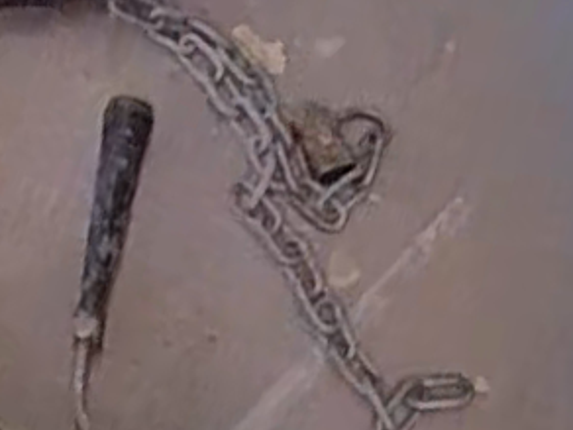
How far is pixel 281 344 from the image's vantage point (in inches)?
26.89

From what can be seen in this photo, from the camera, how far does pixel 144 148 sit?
2.423ft

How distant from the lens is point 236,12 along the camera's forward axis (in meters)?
0.819

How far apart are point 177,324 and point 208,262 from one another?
42mm

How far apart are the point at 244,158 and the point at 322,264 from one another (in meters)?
0.074

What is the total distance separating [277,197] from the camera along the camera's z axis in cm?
72.8

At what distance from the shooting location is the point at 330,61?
2.535ft

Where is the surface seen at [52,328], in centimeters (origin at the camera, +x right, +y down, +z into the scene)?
(-12.7, 6.2, 69.4)

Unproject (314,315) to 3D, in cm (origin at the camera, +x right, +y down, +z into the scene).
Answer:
(1.5, 5.3, 68.9)

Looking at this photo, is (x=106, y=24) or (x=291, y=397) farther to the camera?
(x=106, y=24)

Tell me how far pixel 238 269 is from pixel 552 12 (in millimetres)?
281

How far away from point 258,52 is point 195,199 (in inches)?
3.85

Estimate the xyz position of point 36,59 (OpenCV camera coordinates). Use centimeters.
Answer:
(-14.6, -9.1, 74.3)

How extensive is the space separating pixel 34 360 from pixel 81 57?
17.7 cm

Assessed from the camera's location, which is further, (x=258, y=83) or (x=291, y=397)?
(x=258, y=83)

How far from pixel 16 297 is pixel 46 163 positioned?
3.19 inches

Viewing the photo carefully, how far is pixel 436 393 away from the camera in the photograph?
670 mm

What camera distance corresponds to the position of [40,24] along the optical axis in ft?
2.433

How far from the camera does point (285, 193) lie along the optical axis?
72.7cm

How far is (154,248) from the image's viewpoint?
72.0 cm
